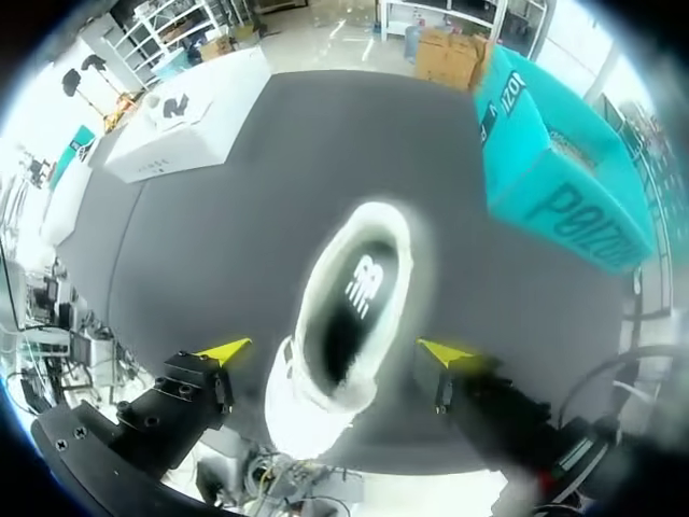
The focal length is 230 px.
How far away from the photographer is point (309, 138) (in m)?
0.325

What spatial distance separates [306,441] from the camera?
0.183 metres

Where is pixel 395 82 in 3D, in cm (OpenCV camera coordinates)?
(11.7, -35.7, 34.4)

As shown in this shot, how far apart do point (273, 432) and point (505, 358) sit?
0.306 meters

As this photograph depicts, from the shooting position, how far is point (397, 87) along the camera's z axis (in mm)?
339

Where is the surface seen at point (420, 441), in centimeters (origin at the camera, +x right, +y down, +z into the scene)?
(10.8, 23.6, 21.2)

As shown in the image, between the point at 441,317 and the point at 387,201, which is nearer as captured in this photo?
the point at 441,317

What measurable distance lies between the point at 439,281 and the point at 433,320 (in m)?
0.048

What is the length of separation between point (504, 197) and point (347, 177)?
0.704 feet

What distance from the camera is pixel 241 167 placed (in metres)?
0.328

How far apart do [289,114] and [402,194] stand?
255 mm

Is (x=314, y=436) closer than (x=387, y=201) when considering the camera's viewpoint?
Yes

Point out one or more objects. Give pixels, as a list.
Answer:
- teal shoebox [561, 183]

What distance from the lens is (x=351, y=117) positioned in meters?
0.327

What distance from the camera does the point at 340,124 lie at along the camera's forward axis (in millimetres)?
326

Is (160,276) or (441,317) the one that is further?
(160,276)

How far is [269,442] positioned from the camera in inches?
9.08

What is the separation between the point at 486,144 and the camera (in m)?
0.272
